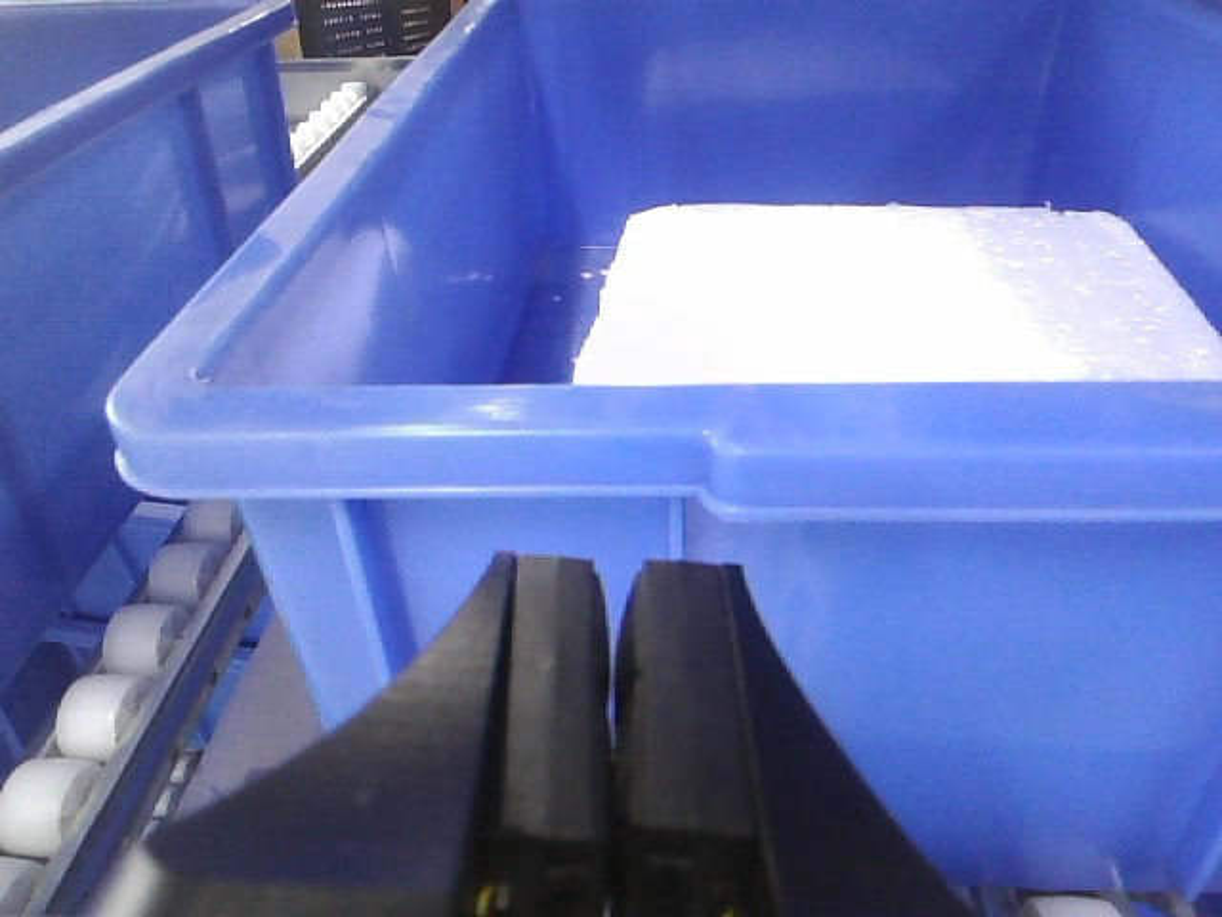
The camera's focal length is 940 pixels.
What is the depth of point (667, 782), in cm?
7.8
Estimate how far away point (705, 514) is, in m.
0.175
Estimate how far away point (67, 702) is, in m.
0.332
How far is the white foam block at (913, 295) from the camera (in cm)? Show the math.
Real span ≈ 24.1 cm
Edge pixels: (600, 295), (1188, 295)
Span in the image = 1188 - 600 = 588 px
Depth = focal length × real span / span in the image = 940 × 24.1 / 588 = 38.5 cm
